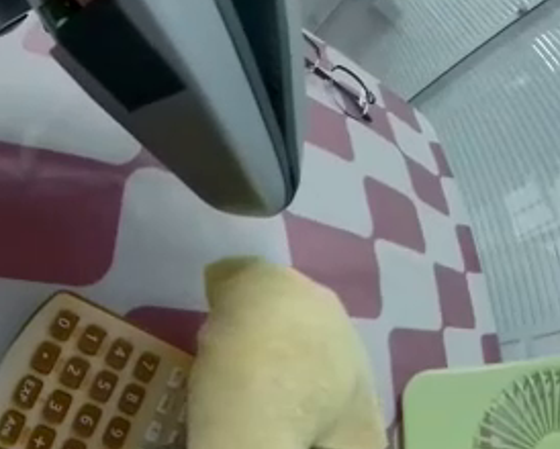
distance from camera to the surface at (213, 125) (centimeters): 6.9
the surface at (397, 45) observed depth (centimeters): 121.8
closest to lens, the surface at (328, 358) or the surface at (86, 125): surface at (328, 358)
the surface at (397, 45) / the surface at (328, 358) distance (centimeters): 145.5
